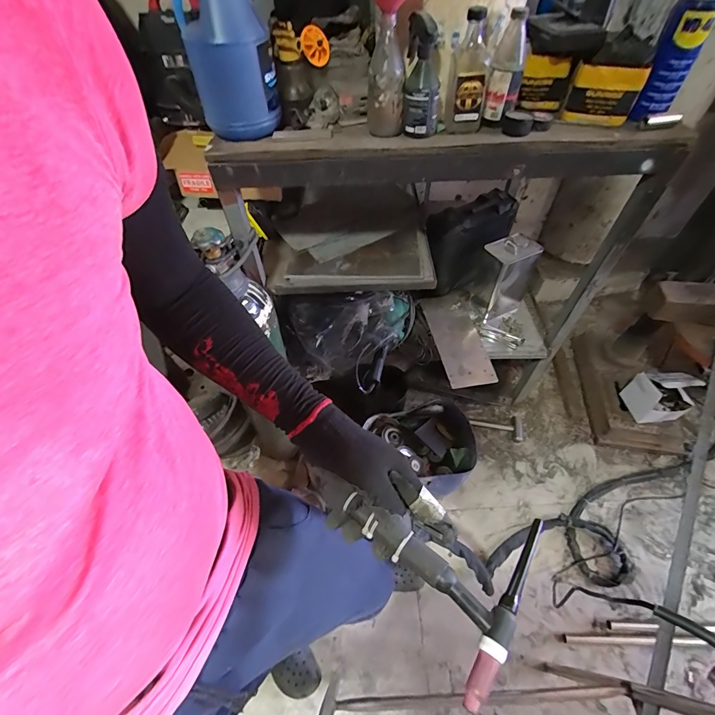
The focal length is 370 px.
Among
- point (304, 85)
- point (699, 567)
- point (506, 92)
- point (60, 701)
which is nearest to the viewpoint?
point (60, 701)

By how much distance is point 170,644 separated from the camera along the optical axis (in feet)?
0.91

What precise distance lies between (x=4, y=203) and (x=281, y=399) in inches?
11.02

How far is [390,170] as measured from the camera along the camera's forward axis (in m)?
0.71

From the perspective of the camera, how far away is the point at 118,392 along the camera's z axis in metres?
0.23

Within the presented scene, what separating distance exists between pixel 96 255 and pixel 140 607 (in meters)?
0.23

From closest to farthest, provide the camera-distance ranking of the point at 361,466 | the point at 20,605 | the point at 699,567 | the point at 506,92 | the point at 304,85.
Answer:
the point at 20,605
the point at 361,466
the point at 506,92
the point at 304,85
the point at 699,567

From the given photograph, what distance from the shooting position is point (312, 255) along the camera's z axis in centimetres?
101.1

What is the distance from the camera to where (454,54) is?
2.151 ft

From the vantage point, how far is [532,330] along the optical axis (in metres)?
1.25

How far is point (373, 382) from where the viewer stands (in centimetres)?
109.0

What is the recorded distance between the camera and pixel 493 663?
310 millimetres

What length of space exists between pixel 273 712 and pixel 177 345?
3.718 feet

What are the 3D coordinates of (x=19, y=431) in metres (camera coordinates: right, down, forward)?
(-0.164, 0.036, 0.180)

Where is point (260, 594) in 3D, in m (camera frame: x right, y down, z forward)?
(-0.104, 0.252, 0.395)

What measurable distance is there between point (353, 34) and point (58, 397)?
907 mm

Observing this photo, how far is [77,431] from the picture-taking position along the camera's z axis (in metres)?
0.20

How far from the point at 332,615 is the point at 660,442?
4.644 feet

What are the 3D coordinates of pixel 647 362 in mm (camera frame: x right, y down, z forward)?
(1134, 19, 1448)

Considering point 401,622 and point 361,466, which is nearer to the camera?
point 361,466

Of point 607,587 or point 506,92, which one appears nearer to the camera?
point 506,92

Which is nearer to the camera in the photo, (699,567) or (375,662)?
(375,662)

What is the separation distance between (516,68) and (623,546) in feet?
4.57
